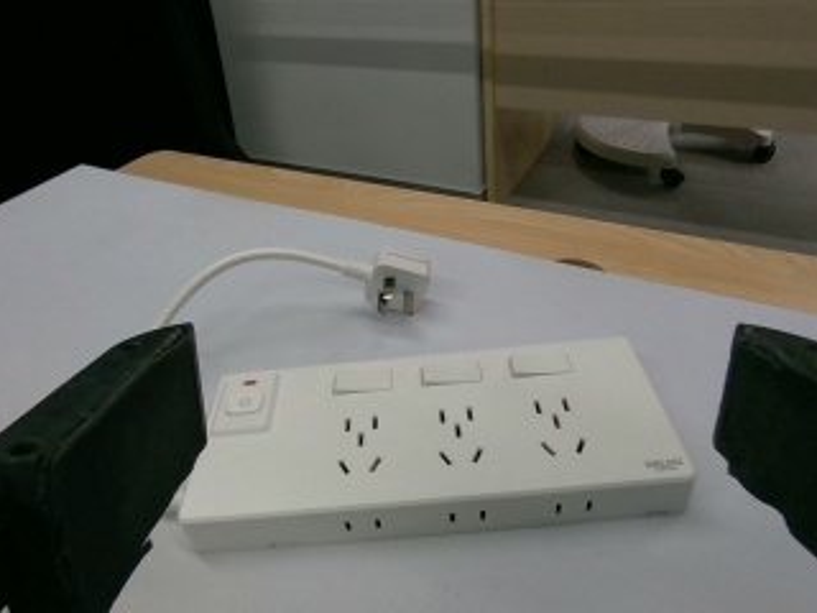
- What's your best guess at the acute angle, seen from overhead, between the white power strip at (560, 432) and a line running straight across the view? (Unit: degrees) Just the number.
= 2
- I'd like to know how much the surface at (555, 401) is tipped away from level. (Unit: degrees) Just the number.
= 1
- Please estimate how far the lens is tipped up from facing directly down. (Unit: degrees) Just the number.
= 52
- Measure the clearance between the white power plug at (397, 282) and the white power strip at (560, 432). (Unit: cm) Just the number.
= 5.6
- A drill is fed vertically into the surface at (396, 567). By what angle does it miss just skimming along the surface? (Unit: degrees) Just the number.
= 90
